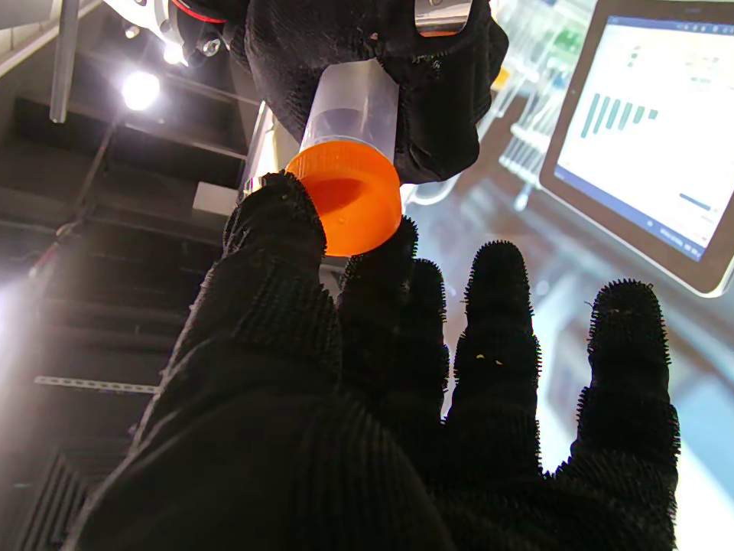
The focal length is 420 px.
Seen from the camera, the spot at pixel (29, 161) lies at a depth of 409 cm.
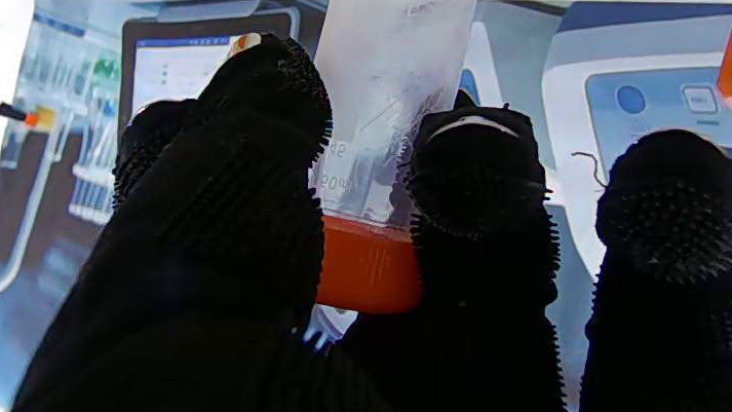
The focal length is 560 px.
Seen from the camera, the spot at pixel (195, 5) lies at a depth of 93 cm.
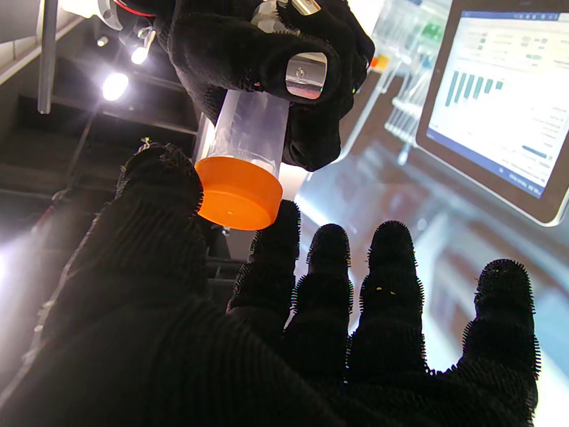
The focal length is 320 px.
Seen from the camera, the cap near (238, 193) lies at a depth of 13 cm.
